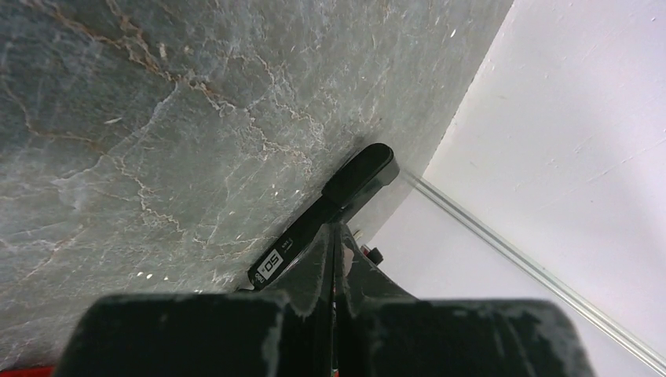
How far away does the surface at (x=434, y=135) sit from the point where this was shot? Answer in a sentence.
That's 22.0 in.
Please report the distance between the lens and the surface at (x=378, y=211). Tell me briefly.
Close to 24.6 in.
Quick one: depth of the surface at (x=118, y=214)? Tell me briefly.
4.2 in from the camera.
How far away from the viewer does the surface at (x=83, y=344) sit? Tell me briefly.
Close to 1.2 in.
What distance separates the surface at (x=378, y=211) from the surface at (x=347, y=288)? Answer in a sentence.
I get 21.6 in.
